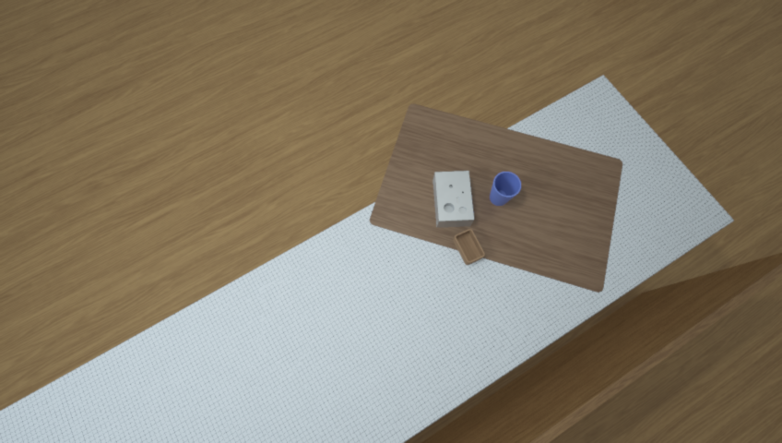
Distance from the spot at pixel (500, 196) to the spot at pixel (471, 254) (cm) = 17.0
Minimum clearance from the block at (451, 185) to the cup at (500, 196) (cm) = 5.6
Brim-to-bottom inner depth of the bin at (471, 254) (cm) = 2.7
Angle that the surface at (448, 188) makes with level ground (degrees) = 4
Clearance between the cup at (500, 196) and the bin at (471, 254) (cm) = 10.6
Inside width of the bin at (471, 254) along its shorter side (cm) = 4.5
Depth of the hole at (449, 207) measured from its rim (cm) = 2.0
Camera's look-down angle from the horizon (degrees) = 72
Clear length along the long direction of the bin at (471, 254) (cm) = 7.5
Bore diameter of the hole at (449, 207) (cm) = 2.8
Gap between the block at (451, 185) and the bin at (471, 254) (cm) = 1.7
